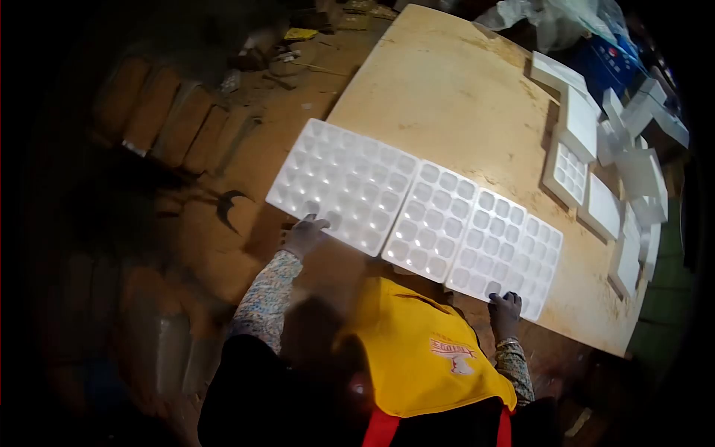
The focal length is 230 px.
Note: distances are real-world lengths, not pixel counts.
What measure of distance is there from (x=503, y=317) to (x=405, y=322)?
313mm

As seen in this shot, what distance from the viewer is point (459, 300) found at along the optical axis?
3.884ft

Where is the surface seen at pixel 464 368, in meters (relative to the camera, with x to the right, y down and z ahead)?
(0.146, 0.195, 0.220)

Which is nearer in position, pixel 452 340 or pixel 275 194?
pixel 452 340

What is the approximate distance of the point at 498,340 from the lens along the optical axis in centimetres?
41.4

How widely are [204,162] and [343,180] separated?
1.34 meters

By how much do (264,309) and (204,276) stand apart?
1265 millimetres

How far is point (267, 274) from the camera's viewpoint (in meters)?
0.44

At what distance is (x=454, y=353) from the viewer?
0.851 ft

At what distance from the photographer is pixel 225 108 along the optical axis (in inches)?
51.35

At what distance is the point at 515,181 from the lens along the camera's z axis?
62.1 centimetres

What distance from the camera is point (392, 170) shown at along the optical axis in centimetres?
61.9

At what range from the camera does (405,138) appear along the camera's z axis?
0.70m

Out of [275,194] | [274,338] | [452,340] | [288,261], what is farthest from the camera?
[275,194]

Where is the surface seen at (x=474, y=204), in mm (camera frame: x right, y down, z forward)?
(341, -34, 564)

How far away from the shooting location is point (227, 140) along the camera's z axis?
1.46 metres

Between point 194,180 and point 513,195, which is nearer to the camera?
point 513,195

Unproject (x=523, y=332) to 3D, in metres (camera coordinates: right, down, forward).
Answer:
(1.292, 0.866, 1.185)

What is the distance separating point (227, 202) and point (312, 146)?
43.55 inches

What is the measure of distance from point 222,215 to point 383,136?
1282 mm

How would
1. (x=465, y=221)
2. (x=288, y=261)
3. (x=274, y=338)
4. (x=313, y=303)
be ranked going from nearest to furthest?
(x=274, y=338) < (x=288, y=261) < (x=465, y=221) < (x=313, y=303)

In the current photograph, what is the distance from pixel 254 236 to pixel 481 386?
1.54 metres

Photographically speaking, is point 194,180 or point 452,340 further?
point 194,180
